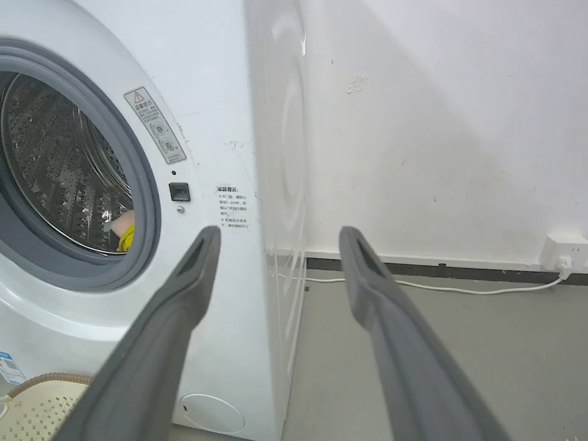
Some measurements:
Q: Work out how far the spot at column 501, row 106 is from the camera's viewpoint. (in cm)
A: Depth: 70.1cm.
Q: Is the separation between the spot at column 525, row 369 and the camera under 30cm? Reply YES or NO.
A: NO
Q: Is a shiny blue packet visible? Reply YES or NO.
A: NO
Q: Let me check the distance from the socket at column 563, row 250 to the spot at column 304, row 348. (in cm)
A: Estimated: 72.0cm.
